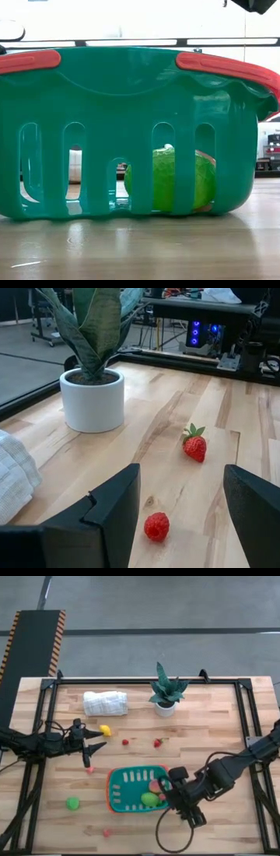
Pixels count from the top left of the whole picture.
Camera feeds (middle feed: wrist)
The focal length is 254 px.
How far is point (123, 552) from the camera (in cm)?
7.9
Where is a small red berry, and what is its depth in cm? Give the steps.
Position in the image: (156, 526)
Endpoints: (156, 512), (156, 542)
Span in pixels = 542 - 512 = 30 px
True span ≈ 3.0 cm
Distance = focal length · true span / span in pixels = 254 · 3.0 / 30 = 25.4 cm
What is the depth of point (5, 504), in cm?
24.7
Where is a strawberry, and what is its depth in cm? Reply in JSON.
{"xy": [194, 445], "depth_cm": 37.7}
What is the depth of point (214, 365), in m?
0.763
